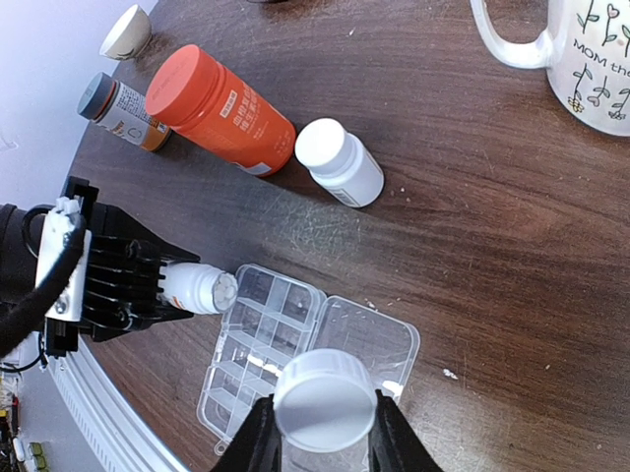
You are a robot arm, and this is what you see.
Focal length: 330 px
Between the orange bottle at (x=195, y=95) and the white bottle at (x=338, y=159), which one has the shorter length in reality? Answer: The white bottle
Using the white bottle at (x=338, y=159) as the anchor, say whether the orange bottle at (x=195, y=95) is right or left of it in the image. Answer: Left
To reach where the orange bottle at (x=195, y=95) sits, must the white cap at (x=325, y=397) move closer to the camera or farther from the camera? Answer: Farther
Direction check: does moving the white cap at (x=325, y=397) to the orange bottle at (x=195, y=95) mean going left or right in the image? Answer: Left
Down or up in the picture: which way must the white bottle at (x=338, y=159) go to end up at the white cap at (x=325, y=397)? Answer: Down
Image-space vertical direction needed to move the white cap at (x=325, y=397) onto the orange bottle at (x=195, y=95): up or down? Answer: Up
